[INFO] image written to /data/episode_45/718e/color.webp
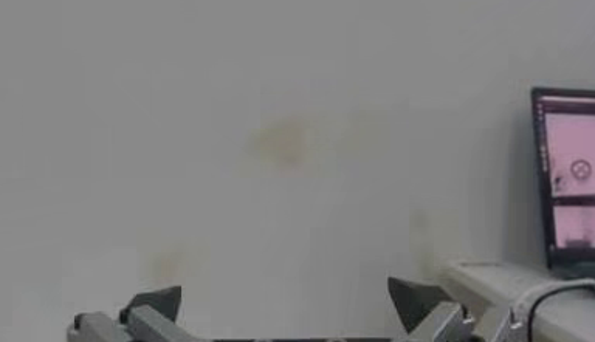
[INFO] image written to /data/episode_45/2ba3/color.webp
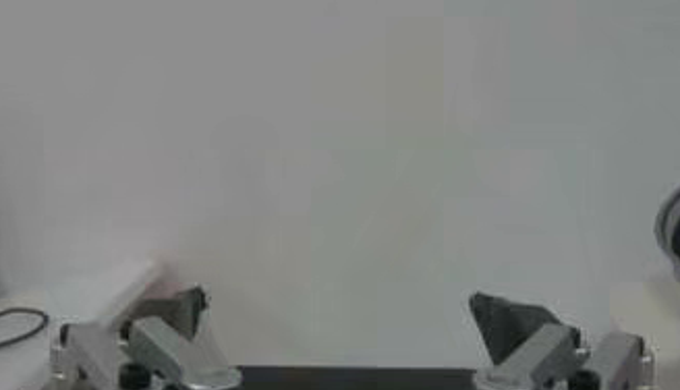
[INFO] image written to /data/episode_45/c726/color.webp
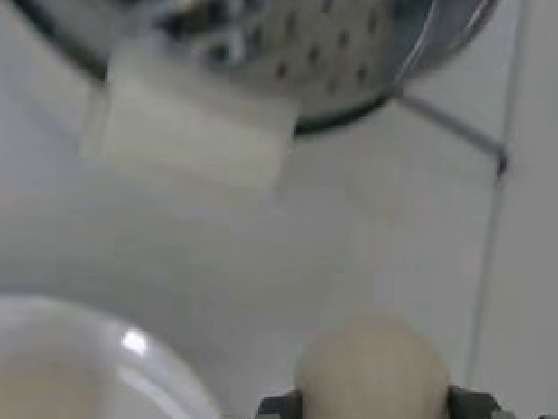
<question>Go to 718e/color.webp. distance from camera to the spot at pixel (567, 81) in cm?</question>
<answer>78.4 centimeters.</answer>
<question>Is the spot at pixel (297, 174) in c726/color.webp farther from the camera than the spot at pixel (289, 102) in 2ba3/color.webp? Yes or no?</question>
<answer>No.</answer>
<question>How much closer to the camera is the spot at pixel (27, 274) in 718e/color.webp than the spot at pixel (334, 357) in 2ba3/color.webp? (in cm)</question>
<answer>11.0 centimeters.</answer>
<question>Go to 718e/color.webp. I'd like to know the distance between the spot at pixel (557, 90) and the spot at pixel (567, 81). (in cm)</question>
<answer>4.7 centimeters.</answer>
